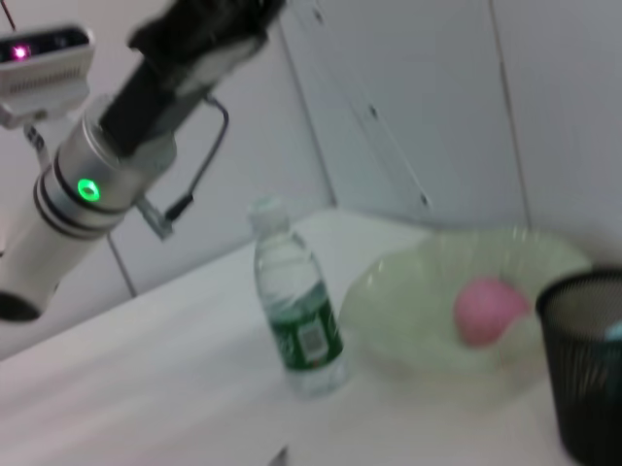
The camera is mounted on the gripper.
Set the gripper width for the bottle: how wide is it, in centimeters?
5.6 centimetres
